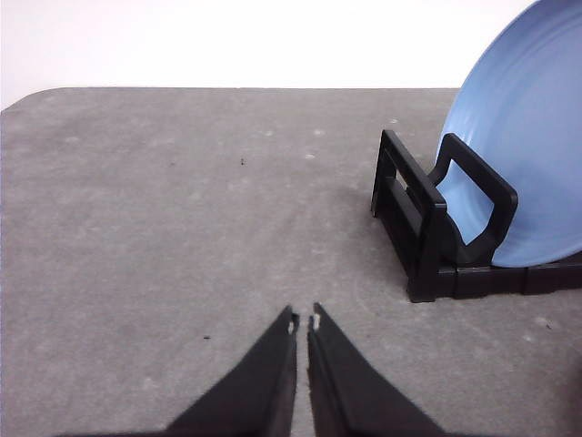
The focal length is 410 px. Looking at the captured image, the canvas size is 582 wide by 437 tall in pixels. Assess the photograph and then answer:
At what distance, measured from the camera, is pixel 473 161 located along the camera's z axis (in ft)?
0.983

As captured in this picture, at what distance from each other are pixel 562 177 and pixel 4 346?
14.81 inches

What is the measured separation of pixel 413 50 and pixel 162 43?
0.402 meters

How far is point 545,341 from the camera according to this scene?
259 mm

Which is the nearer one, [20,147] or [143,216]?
[143,216]

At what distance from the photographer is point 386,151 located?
1.113ft

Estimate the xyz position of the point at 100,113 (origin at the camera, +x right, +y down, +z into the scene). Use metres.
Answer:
(-0.284, -0.147, 0.584)

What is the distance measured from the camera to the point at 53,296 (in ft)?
0.937

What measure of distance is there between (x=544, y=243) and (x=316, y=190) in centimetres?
20.7

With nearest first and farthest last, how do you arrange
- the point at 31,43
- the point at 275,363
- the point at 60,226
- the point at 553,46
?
the point at 275,363 < the point at 553,46 < the point at 60,226 < the point at 31,43

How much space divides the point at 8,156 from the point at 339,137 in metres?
0.385

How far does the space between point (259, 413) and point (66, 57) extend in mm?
753

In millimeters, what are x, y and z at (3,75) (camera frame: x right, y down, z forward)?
(-487, -232, 670)

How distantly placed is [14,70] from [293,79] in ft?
1.481

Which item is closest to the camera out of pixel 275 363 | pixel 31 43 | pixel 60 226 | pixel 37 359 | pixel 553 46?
pixel 275 363

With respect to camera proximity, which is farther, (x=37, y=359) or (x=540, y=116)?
(x=540, y=116)

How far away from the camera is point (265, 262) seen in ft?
1.047

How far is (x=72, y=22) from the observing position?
2.084 feet

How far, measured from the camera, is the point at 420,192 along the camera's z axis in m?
0.268

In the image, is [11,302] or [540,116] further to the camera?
[540,116]

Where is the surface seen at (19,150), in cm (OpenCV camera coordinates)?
(-32.8, -7.8, 48.0)

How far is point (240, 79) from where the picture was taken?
690mm

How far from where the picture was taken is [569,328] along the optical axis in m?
0.269
